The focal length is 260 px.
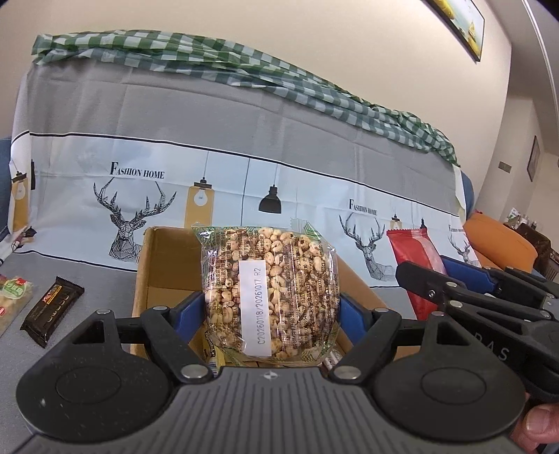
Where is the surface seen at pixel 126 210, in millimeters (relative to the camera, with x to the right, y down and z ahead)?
(-304, -51, 476)

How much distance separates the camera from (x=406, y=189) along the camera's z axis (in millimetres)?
817

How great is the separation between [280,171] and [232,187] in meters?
0.125

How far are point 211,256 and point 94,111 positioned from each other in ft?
1.710

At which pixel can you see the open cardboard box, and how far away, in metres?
[157,265], 0.334 metres

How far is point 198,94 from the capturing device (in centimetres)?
50.1

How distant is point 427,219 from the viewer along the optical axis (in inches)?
33.97

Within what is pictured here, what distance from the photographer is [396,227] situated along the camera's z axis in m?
0.773

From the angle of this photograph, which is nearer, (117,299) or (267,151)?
(117,299)

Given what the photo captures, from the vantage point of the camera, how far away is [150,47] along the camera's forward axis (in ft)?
1.317

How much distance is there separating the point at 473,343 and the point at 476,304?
56mm

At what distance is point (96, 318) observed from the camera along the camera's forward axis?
0.077 meters

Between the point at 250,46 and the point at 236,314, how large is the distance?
78.4 centimetres

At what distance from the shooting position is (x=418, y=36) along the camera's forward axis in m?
0.769

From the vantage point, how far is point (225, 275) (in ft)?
0.432

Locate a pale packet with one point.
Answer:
[12, 297]

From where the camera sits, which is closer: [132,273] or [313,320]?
[313,320]

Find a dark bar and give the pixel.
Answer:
[52, 311]

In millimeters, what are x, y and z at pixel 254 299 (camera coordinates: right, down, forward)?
(-9, 32, 126)

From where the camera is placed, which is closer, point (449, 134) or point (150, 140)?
point (150, 140)
